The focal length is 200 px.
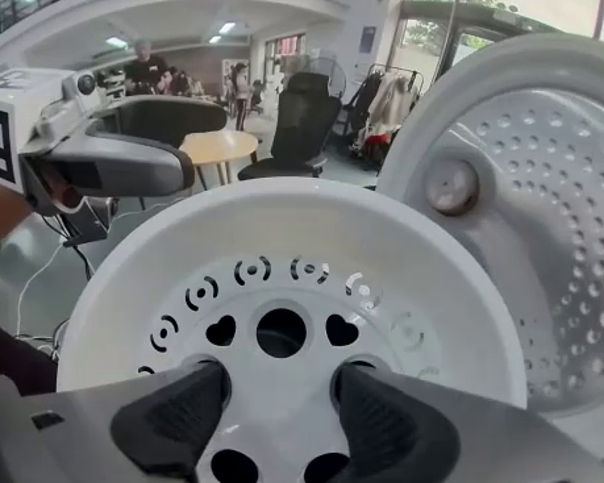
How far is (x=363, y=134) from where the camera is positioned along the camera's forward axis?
364.8 cm

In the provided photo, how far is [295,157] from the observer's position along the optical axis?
1920 mm

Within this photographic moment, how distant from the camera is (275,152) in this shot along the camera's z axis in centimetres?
200.6

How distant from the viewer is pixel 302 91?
5.296 ft

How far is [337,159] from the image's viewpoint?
386.4 cm

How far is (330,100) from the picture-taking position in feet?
5.09
